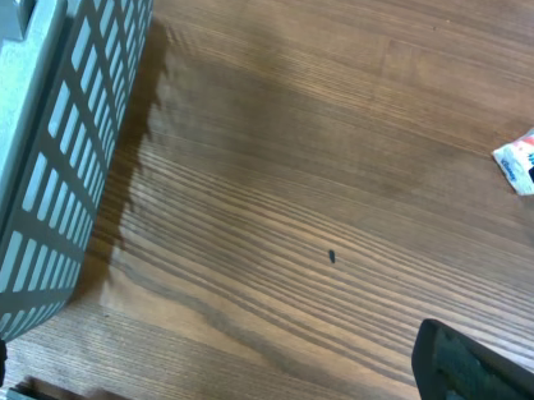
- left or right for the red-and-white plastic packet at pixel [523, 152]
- Right.
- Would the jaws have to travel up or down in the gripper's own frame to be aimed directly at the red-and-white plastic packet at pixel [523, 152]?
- Down.
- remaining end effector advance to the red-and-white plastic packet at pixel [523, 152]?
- 304 mm.
